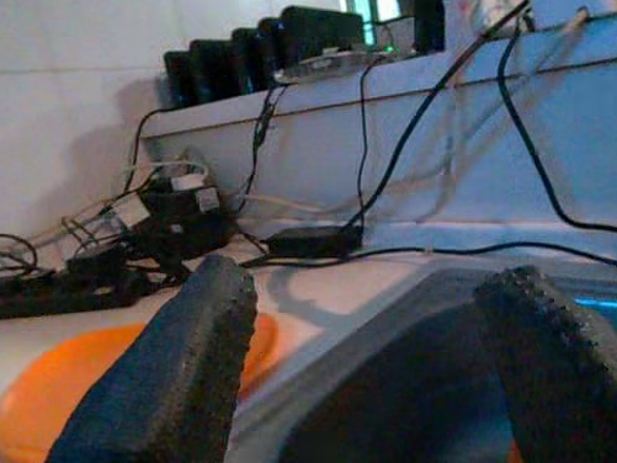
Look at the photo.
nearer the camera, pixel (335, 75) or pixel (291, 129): pixel (335, 75)
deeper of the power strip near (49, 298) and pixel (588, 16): the power strip near (49, 298)
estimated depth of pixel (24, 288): 71 centimeters
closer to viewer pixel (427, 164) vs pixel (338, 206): pixel (427, 164)
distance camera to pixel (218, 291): 9 centimeters
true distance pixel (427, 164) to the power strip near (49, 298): 54 centimeters
